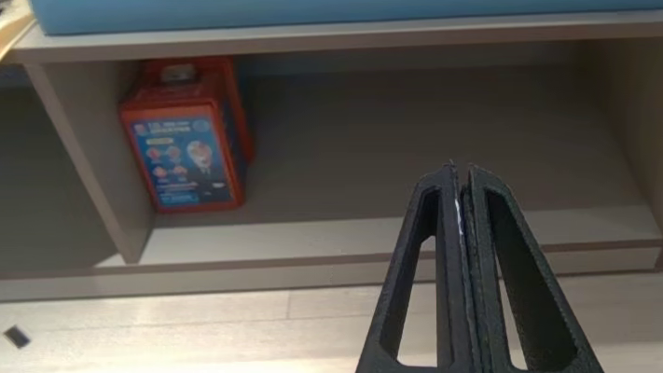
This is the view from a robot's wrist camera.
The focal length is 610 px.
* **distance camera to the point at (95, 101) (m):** 0.810
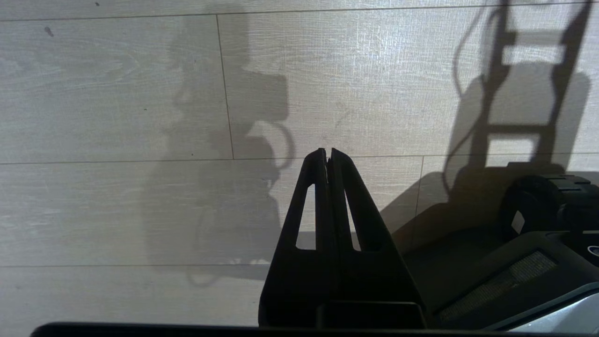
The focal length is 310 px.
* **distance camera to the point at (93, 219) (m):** 0.505
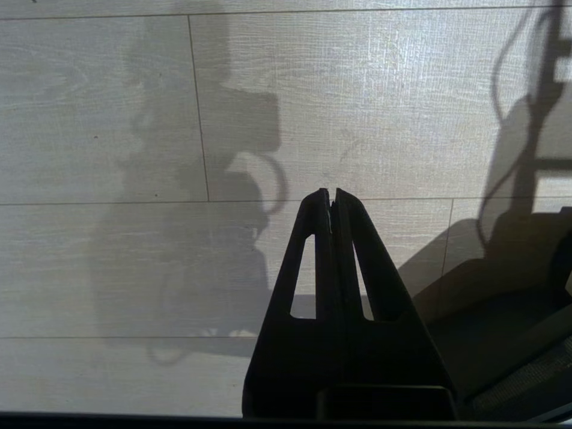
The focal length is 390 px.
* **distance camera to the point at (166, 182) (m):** 0.453
